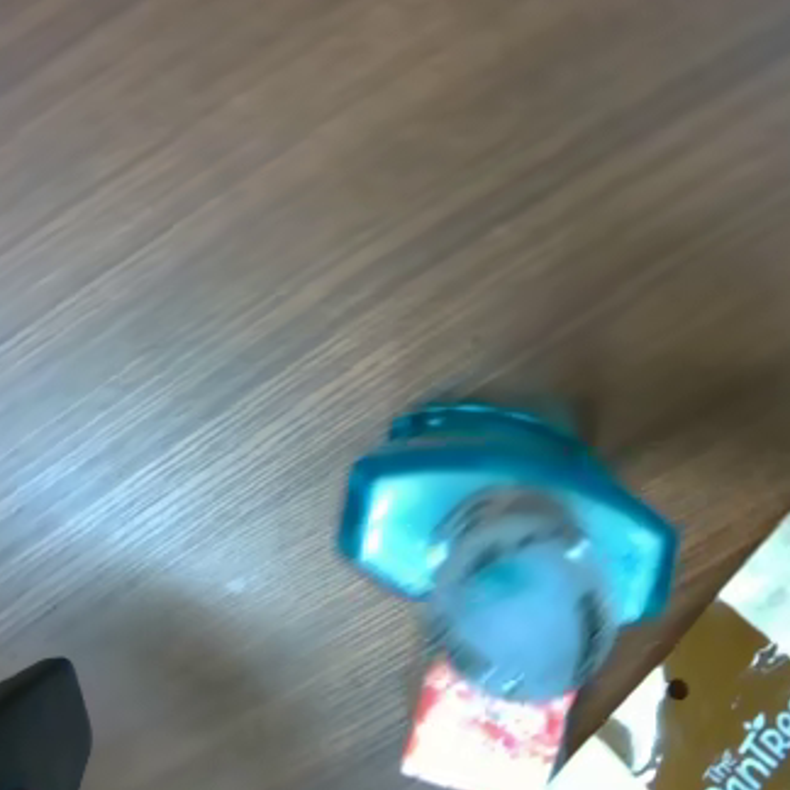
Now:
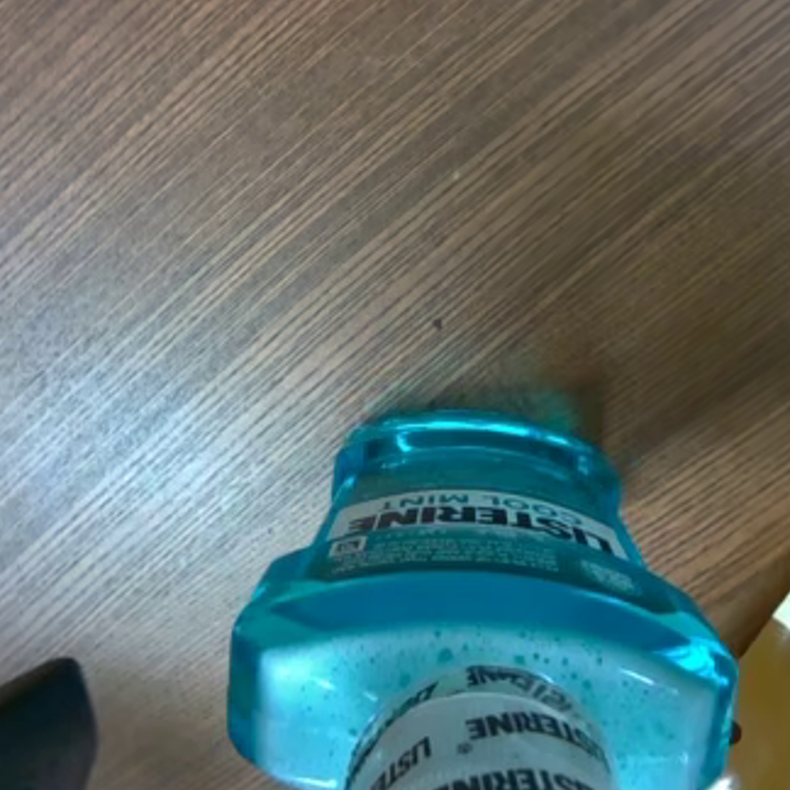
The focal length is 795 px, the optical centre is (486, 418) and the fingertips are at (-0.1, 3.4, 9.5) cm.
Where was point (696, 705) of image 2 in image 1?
[655, 541]
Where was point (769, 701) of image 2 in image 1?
[711, 666]
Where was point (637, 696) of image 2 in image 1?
[616, 531]
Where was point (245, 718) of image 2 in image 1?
[350, 529]
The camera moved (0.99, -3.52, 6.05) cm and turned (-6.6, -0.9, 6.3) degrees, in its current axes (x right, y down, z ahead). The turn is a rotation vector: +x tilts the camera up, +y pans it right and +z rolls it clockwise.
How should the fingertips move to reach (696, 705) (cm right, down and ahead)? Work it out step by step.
Match in image 1: (655, 541)
Lens distortion: small
Corrected for the turn = (655, 541) rotated by (6.6, 0.9, -6.3) degrees = (674, 429)
Parallax in y = 429 - 705 = -276 px
Pixels from centre = 429 - 418 = 11 px
Depth = (focal length · move down - pixels from centre · move ahead) / parallax = (795 · (-3.52) - 11 · 6.05) / (-276) = (-2798.4 - 66.55) / (-276) = -2864.95 / (-276) = 10.4 cm
Right of the camera = (x - centre x) · depth / focal length = (696 - 486) · 10.4 / 795 = 2.7 cm
Down from the camera = (y - centre y) · depth / focal length = (705 - 418) · 10.4 / 795 = 3.8 cm
Offset = (right, down, depth) - fingertips = (2.7, 3.8, 10.4) - (-0.1, 3.4, 9.5) = (2.8, 0.4, 0.9) cm
Is that point where the fingertips would close? maybe
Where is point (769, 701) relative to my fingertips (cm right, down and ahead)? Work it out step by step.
Match in image 1: (711, 666)
Lens distortion: small
Corrected for the turn = (711, 666) rotated by (6.6, 0.9, -6.3) degrees = (739, 544)
Parallax in y = 544 - 701 = -157 px
Pixels from centre = 544 - 418 = 126 px
Depth = (focal length · move down - pixels from centre · move ahead) / parallax = (795 · (-3.52) - 126 · 6.05) / (-157) = (-2798.4 - 762.3) / (-157) = -3560.7 / (-157) = 22.7 cm
Right of the camera = (x - centre x) · depth / focal length = (769 - 486) · 22.7 / 795 = 8.1 cm
Down from the camera = (y - centre y) · depth / focal length = (701 - 418) · 22.7 / 795 = 8.1 cm
Offset = (right, down, depth) - fingertips = (8.1, 8.1, 22.7) - (-0.1, 3.4, 9.5) = (8.2, 4.7, 13.2) cm
Is that point where the fingertips would close? no
